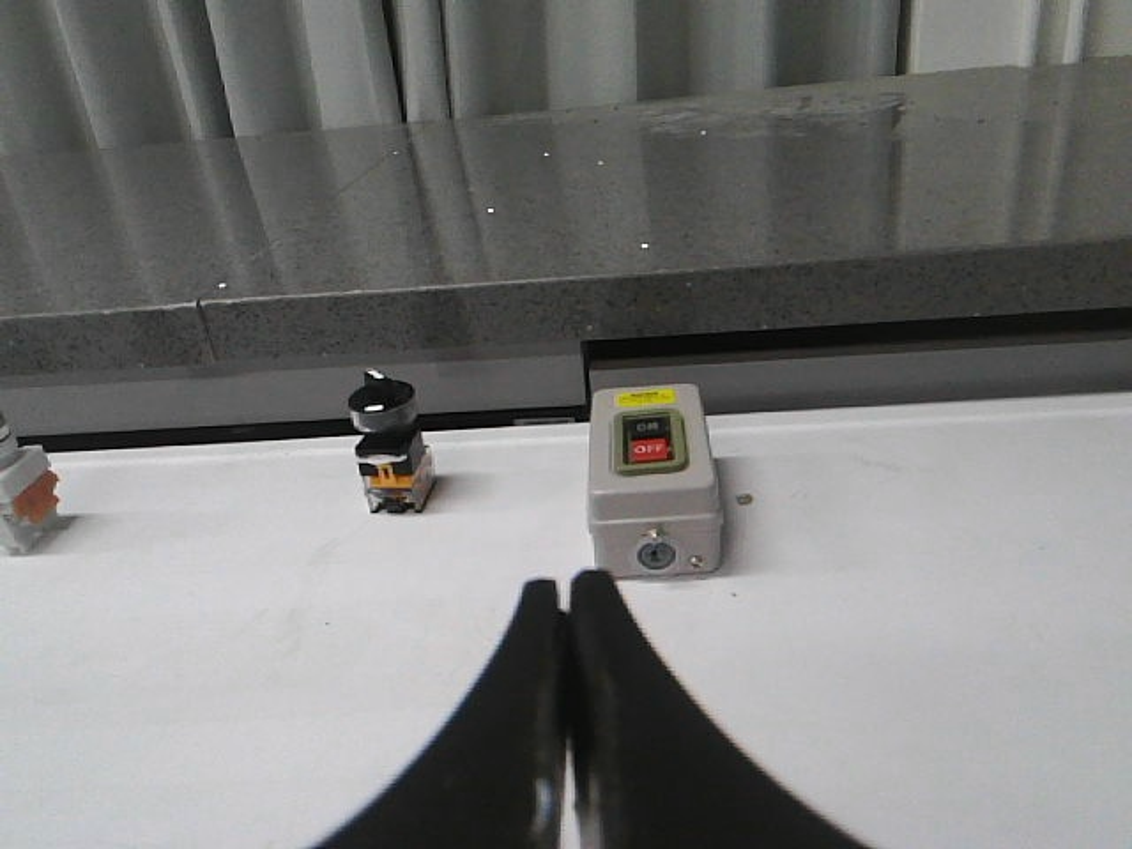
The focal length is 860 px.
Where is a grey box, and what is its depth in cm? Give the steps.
Location: (653, 483)
Endpoints: (587, 485), (718, 478)
Size in pixels = √((718 − 587)² + (485 − 478)²) = 131 px
Actual size ≈ 5.7 cm
Depth = focal length × actual size ÷ size in pixels = 860 × 5.7 ÷ 131 = 37.4 cm
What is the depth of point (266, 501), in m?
0.493
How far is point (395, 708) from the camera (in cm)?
34.2
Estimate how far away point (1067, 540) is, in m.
0.384
